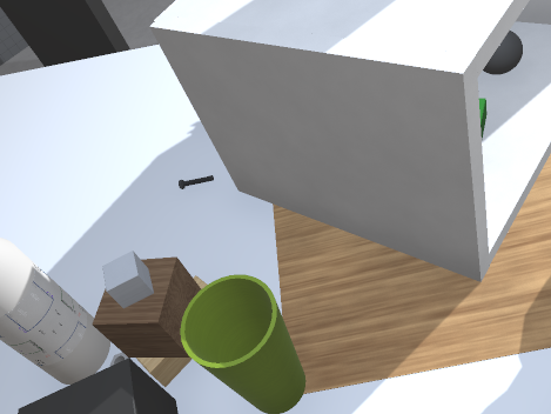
the cube near 150,314 range from camera (mm): 402
measured distance the block near 127,279 to the cube near 150,314 (mm): 31
depth to the spot at 113,276 (mm): 401
